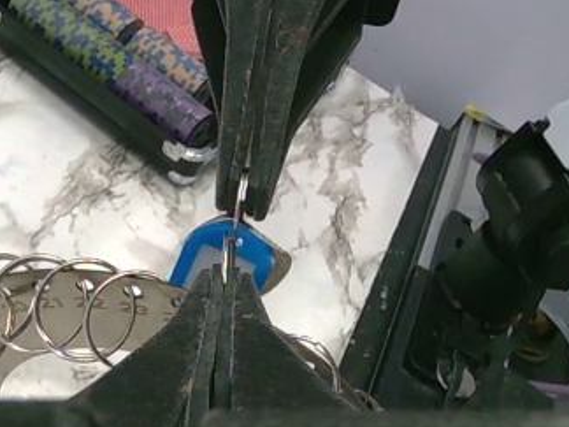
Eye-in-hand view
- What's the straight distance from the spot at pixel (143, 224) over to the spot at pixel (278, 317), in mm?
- 107 mm
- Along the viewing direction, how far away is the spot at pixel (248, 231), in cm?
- 16.1 cm
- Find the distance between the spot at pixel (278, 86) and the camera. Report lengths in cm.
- 15.2 cm
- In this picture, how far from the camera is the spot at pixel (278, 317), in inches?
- 17.5 in
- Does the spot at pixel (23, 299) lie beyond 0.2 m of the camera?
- no
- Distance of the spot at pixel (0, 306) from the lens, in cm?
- 15.7 cm
